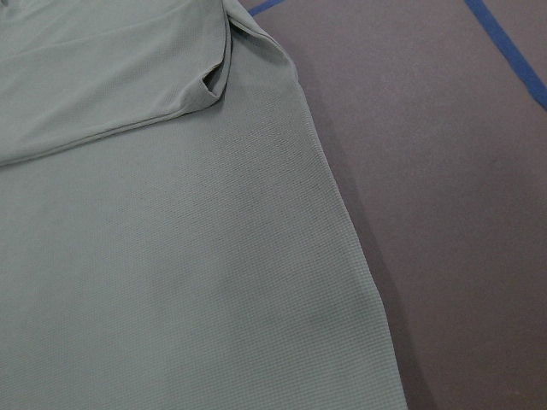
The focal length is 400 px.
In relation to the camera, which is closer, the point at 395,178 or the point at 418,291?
the point at 418,291

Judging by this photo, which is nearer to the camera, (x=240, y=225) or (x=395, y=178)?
(x=395, y=178)

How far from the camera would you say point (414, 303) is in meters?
0.225

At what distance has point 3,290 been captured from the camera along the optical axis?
331 mm

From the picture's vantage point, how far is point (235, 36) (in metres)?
0.357

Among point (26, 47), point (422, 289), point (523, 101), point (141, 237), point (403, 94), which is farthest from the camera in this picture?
point (26, 47)

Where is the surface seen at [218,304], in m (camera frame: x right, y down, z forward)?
(-0.037, 0.066, 0.260)

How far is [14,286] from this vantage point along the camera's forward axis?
1.080 feet

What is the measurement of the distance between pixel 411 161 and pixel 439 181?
0.022 meters

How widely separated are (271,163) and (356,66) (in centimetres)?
10.0

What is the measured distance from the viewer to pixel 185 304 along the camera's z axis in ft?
0.879

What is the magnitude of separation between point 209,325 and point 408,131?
184 millimetres

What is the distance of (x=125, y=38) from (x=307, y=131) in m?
0.246

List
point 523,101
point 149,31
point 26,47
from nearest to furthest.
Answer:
1. point 523,101
2. point 149,31
3. point 26,47

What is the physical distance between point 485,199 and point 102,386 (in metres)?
0.274

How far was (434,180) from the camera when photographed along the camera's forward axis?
24.7cm

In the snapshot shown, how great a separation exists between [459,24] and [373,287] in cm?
20.1

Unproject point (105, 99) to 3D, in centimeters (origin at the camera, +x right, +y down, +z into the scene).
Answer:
(-16.2, -10.0, 38.0)

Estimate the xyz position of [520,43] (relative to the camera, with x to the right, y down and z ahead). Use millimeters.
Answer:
(164, -107, 262)

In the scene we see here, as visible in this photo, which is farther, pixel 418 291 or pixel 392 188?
pixel 392 188

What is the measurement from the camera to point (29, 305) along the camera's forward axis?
31.6cm

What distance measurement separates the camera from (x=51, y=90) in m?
0.417

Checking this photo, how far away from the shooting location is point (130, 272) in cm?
29.4
